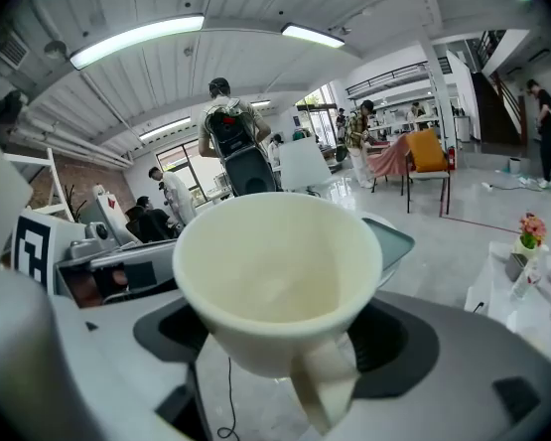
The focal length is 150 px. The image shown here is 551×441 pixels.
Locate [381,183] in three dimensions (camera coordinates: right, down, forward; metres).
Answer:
(1.898, -0.653, 2.319)

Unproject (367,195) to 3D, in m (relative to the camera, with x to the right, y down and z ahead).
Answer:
(1.458, -0.392, 2.142)

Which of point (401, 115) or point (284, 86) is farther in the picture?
point (284, 86)

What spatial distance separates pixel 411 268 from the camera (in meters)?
0.865

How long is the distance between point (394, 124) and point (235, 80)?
3277 mm

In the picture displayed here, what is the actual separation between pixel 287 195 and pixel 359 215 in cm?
60.9

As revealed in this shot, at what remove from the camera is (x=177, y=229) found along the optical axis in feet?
6.992

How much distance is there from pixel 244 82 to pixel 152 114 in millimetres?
2029

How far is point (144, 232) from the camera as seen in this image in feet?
5.503

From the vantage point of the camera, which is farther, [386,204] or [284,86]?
[284,86]

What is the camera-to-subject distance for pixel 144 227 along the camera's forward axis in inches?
65.16

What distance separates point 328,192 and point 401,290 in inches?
93.40

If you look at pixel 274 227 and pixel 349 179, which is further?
pixel 349 179

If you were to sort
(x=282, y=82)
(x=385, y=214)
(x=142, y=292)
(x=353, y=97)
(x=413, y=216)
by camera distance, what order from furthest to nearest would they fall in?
(x=282, y=82) → (x=353, y=97) → (x=385, y=214) → (x=413, y=216) → (x=142, y=292)

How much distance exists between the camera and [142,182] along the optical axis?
137.42 inches

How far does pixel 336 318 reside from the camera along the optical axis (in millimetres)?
43

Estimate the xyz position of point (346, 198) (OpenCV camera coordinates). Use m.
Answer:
(1.187, -0.366, 2.345)

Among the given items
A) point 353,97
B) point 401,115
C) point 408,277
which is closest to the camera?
point 408,277

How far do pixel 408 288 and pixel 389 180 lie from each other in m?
2.267

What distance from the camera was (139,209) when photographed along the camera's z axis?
160.6cm

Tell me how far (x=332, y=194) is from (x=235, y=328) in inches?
116.66

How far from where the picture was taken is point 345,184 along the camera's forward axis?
290.3 centimetres

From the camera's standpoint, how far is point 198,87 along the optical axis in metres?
2.076
